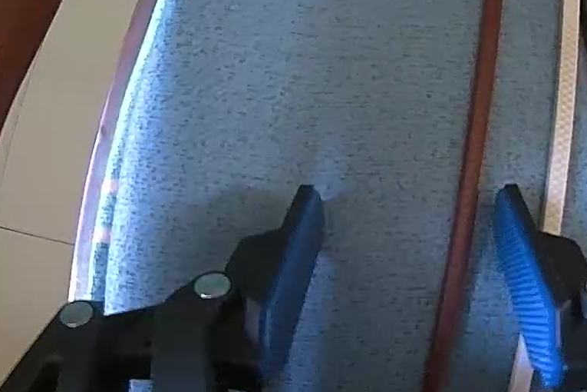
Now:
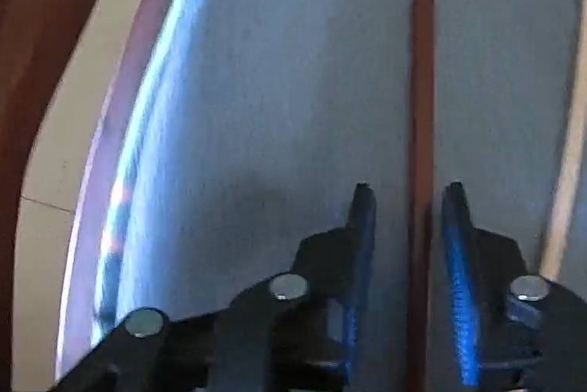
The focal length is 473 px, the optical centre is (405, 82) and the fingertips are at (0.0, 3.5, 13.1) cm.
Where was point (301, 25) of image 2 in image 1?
[277, 18]
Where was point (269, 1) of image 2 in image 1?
out of view
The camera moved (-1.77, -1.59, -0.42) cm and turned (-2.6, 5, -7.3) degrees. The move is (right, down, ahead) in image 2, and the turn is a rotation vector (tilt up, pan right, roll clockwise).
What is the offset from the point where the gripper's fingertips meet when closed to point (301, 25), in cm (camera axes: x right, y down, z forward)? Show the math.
Same point in image 1: (277, 18)
Lens distortion: small
Without the rotation = (277, 18) rotated by (2.6, -5, 7.3) degrees = (241, -25)
Parallax in x = 241 - 301 = -60 px
Pixels from centre = 241 - 405 = -164 px
Depth = (focal length · move right - pixels from centre · move ahead) / parallax = (473 · (-1.77) - (-164) · (-0.42)) / (-60) = (-837.21 - 68.88) / (-60) = -906.09 / (-60) = 15.1 cm
Right of the camera = (x - centre x) · depth / focal length = (301 - 405) · 15.1 / 473 = -3.3 cm
Down from the camera = (y - centre y) · depth / focal length = (25 - 82) · 15.1 / 473 = -1.8 cm
Offset = (right, down, depth) - fingertips = (-3.3, -1.8, 15.1) - (0.0, 3.5, 13.1) = (-3.3, -5.3, 2.0) cm
Between the fingers? no
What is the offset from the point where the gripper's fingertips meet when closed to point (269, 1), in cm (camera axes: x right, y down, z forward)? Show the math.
Same point in image 1: out of view, so can't triangulate
Depth by eye ≈ 13.6 cm
Right of the camera ≈ -4.1 cm
Down from the camera ≈ -2.4 cm
Offset = (right, down, depth) - fingertips = (-4.1, -2.4, 13.6) - (0.0, 3.5, 13.1) = (-4.1, -5.9, 0.5) cm
Between the fingers? no
